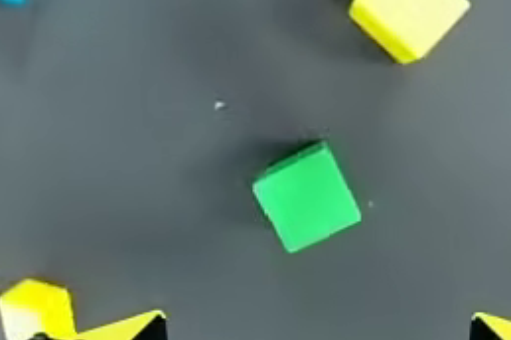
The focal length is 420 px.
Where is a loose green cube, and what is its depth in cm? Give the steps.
Pixel: (308, 194)
Endpoints: (267, 217), (344, 179)
Span in pixels = sqrt((344 - 267)^2 + (217 - 179)^2) = 86 px
Actual span ≈ 3.1 cm
Depth = focal length * actual span / span in pixels = 420 * 3.1 / 86 = 15.1 cm
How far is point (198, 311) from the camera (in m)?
0.187
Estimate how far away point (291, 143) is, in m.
0.174
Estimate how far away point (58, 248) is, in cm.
18.3
